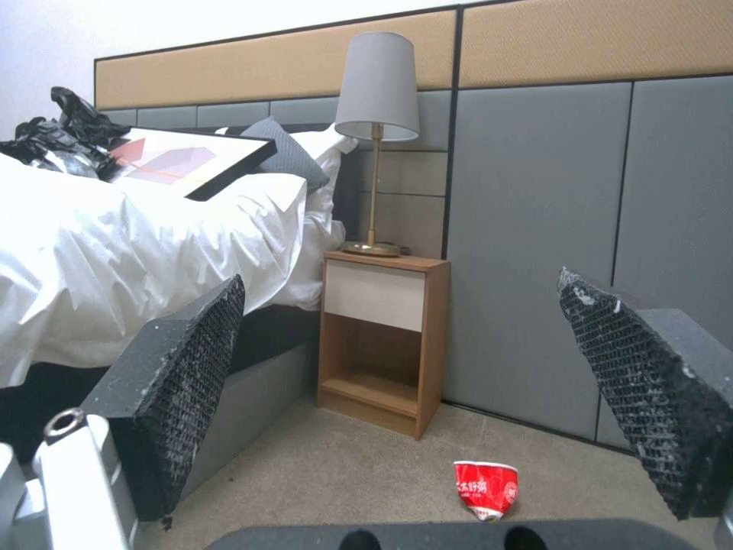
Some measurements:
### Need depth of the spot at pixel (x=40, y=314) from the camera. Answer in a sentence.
Seen from the camera, the spot at pixel (x=40, y=314) lies at a depth of 0.500 m.

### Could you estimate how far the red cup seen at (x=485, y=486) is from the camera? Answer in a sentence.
In camera coordinates, the red cup seen at (x=485, y=486) has a depth of 0.834 m.

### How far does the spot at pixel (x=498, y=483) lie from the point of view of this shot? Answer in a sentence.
Looking through the camera, the spot at pixel (x=498, y=483) is about 0.844 m away.

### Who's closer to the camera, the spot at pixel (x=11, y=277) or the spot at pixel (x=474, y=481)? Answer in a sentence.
Between the spot at pixel (x=11, y=277) and the spot at pixel (x=474, y=481), the one more in the foreground is the spot at pixel (x=11, y=277).

